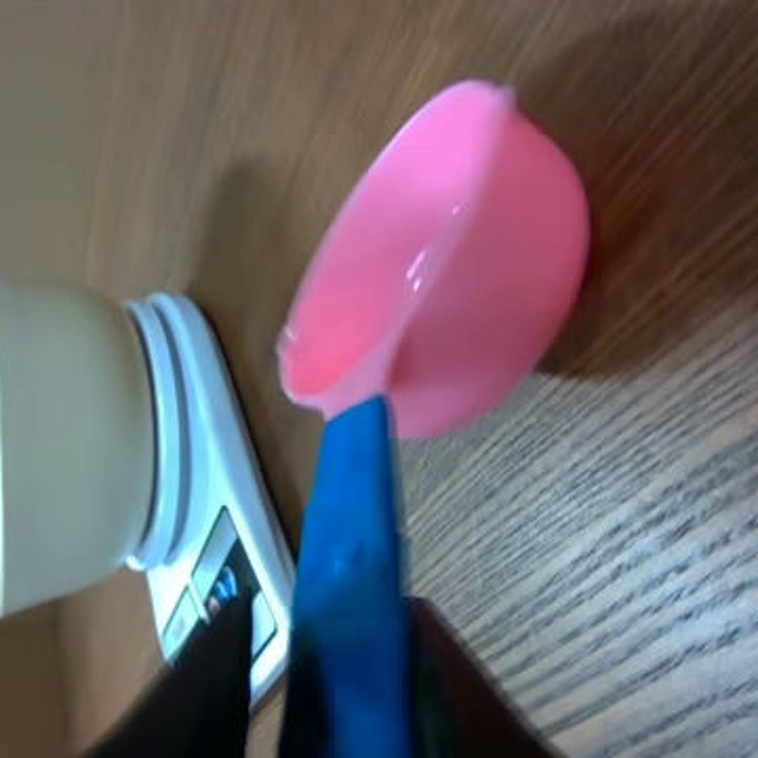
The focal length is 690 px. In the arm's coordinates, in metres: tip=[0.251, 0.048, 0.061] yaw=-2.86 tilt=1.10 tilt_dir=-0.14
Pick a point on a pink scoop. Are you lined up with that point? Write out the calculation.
Pink scoop: at (445, 272)
Going straight down, the gripper lands at: (663, 550)
Error right in the picture ≈ -0.007 m
Error up in the picture ≈ 0.051 m
Picture right, in the arm's axes = (cos(yaw), sin(yaw)) = (cos(-2.86), sin(-2.86)) = (-0.961, -0.278)
Picture up, in the arm's axes = (-sin(yaw), cos(yaw)) = (0.278, -0.961)
Move = error right × picture right + error up × picture up = -0.007 × (-0.961, -0.278) + 0.051 × (0.278, -0.961) = (0.021, -0.047) m
New position = tip + move = (0.251, 0.048) + (0.021, -0.047) = (0.272, 0.001) m
Distance to move = √(0.021² + (-0.047)²) = 0.051 m
Lined up (within 0.02 m)? 0.051 ≥ 0.02, so no
